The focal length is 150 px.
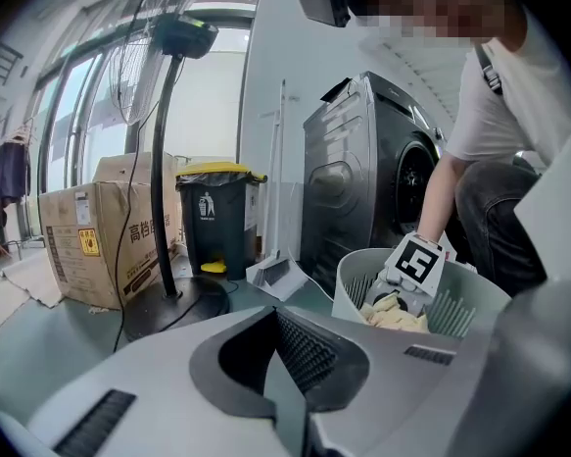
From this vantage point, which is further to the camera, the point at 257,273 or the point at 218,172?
the point at 257,273

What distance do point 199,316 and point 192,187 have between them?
1.739 ft

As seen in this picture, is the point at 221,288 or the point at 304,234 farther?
the point at 304,234

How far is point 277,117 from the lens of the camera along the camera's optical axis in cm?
57.3

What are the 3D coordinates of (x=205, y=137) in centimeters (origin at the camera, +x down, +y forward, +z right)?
(-75.0, 101.4, -64.5)

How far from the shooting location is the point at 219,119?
1.011 m

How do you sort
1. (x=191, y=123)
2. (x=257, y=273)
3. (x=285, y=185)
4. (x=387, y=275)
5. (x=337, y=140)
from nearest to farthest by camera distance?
(x=387, y=275), (x=337, y=140), (x=257, y=273), (x=285, y=185), (x=191, y=123)

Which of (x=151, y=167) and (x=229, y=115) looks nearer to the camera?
(x=151, y=167)

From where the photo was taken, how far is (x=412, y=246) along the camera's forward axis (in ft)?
0.633

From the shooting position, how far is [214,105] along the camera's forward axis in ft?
3.205

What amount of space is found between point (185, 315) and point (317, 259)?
0.588 metres

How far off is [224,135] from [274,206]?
87.4 cm

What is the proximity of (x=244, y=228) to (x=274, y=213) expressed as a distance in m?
0.155

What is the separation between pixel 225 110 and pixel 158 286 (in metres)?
1.351

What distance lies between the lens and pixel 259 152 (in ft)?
3.007

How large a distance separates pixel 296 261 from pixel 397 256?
72.9cm

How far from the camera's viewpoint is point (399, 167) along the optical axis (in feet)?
1.287

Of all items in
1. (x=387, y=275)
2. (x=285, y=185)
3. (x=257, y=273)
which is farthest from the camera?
(x=285, y=185)

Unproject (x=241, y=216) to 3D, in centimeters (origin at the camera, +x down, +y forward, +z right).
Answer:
(-5.5, 63.9, -19.6)

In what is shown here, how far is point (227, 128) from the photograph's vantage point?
104.3cm

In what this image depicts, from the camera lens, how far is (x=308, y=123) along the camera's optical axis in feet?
2.312

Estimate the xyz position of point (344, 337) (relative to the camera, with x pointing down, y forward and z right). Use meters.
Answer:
(0.053, 0.059, 0.029)

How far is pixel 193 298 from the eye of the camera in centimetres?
43.8
